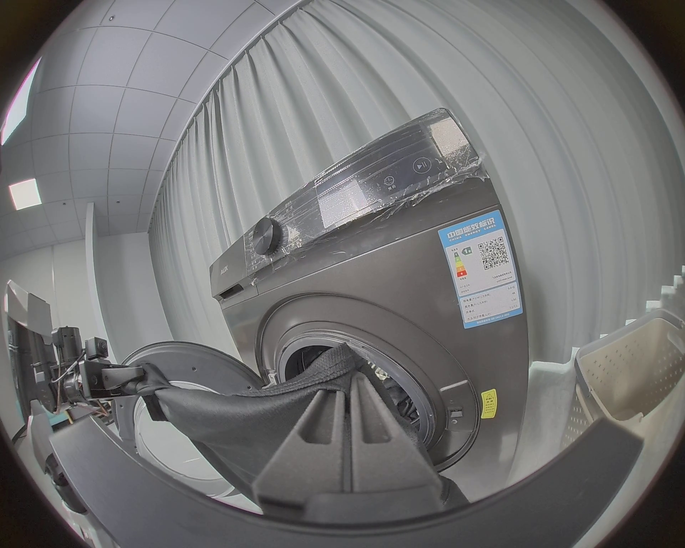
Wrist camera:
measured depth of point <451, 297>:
7.1 in.
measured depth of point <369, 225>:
8.0 in.
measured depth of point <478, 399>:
7.0 in.
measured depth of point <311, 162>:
31.4 in.
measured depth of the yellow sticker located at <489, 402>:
6.7 in.
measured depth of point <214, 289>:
16.4 in.
